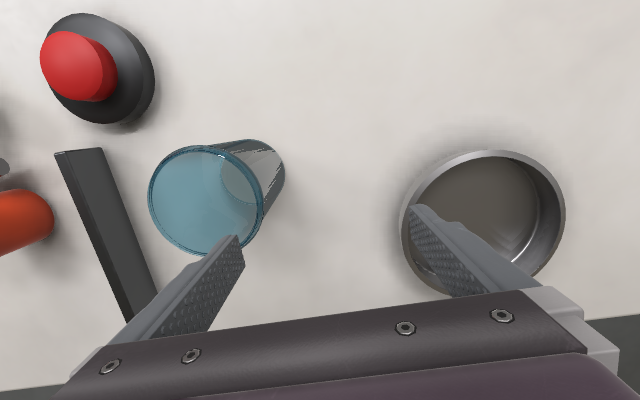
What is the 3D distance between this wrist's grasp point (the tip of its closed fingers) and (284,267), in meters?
0.237

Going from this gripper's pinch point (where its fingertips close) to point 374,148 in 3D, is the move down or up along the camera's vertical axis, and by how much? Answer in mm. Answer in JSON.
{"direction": "up", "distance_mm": 89}

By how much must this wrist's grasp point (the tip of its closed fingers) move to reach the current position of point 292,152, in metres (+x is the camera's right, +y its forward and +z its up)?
(-0.037, 0.174, 0.084)

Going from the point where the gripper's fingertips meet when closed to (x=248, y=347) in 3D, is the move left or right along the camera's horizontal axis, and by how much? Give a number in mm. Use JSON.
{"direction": "left", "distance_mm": 19}

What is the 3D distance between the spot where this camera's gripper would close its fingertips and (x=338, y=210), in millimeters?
195

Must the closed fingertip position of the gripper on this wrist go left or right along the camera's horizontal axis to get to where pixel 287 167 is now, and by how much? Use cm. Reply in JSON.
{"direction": "left", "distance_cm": 4.4}

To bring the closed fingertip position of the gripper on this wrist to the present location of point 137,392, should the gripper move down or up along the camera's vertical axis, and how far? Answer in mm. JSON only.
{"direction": "down", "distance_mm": 16}

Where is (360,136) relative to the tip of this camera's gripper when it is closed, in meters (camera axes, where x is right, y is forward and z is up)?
(0.048, 0.166, 0.103)

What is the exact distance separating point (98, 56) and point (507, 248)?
0.531m

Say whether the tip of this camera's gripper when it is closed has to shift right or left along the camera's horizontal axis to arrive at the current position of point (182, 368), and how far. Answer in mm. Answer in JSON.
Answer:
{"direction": "left", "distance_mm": 34}

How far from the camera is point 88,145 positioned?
366 mm

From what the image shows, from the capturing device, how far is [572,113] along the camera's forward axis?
334mm

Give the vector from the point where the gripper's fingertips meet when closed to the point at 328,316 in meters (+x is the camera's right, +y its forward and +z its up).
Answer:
(0.000, -0.112, -0.005)

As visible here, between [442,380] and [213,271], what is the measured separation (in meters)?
0.124

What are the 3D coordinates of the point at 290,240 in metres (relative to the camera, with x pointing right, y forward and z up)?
(-0.041, 0.392, -0.056)

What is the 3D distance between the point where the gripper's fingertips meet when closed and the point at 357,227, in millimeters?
205

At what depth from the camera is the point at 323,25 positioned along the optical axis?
319 millimetres

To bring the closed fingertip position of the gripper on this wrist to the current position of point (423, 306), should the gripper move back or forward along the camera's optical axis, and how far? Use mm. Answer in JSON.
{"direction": "back", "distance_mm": 115}

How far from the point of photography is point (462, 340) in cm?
5.7

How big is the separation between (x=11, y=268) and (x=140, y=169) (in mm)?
270
